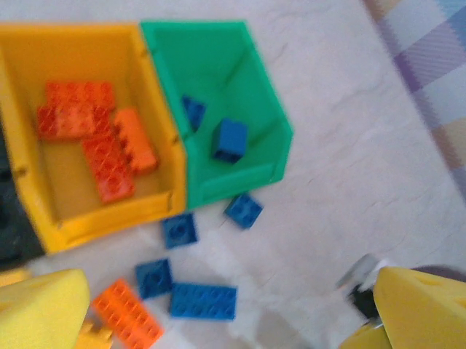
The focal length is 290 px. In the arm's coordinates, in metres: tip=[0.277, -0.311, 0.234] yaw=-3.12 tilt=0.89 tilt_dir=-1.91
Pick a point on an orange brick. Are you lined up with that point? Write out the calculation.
Orange brick: pixel (120, 309)
Going straight down, the gripper lands at: (146, 282)
Gap right in the picture ≈ -0.019 m
Gap up in the picture ≈ -0.023 m
Picture right, in the arm's axes = (cos(yaw), sin(yaw)) = (cos(-3.12), sin(-3.12)) = (-1.000, -0.022)
Picture up, in the arm's axes = (-sin(yaw), cos(yaw)) = (0.022, -1.000)
Move = gap right × picture right + gap up × picture up = -0.019 × (-1.000, -0.022) + (-0.023) × (0.022, -1.000) = (0.018, 0.023) m
Target = tip + move = (0.277, -0.311) + (0.018, 0.023) = (0.295, -0.288) m
Distance to move = √(0.018² + 0.023²) = 0.029 m
Lined up (within 0.02 m)? 0.029 ≥ 0.02, so no
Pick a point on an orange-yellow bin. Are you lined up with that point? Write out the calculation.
Orange-yellow bin: pixel (55, 185)
Going straight down, the gripper lands at: (146, 282)
Gap right in the picture ≈ -0.090 m
Gap up in the picture ≈ 0.086 m
Picture right, in the arm's axes = (cos(yaw), sin(yaw)) = (cos(-3.12), sin(-3.12)) = (-1.000, -0.022)
Picture up, in the arm's axes = (-sin(yaw), cos(yaw)) = (0.022, -1.000)
Move = gap right × picture right + gap up × picture up = -0.090 × (-1.000, -0.022) + 0.086 × (0.022, -1.000) = (0.092, -0.084) m
Target = tip + move = (0.277, -0.311) + (0.092, -0.084) = (0.369, -0.395) m
Distance to move = √(0.092² + (-0.084)²) = 0.125 m
Lined up (within 0.02 m)? 0.125 ≥ 0.02, so no
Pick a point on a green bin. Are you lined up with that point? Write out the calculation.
Green bin: pixel (207, 62)
Going straight down, the gripper lands at: (146, 282)
Gap right in the picture ≈ 0.047 m
Gap up in the picture ≈ 0.252 m
Picture right, in the arm's axes = (cos(yaw), sin(yaw)) = (cos(-3.12), sin(-3.12)) = (-1.000, -0.022)
Picture up, in the arm's axes = (-sin(yaw), cos(yaw)) = (0.022, -1.000)
Move = gap right × picture right + gap up × picture up = 0.047 × (-1.000, -0.022) + 0.252 × (0.022, -1.000) = (-0.041, -0.253) m
Target = tip + move = (0.277, -0.311) + (-0.041, -0.253) = (0.236, -0.564) m
Distance to move = √((-0.041)² + (-0.253)²) = 0.256 m
Lined up (within 0.02 m)? 0.256 ≥ 0.02, so no
